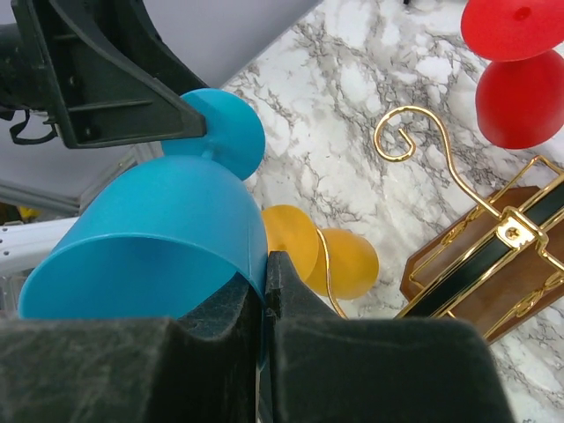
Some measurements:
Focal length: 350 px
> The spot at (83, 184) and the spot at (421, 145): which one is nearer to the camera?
The spot at (421, 145).
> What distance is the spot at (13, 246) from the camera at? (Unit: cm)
About 43.4 cm.
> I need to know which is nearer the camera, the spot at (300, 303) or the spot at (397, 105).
The spot at (300, 303).
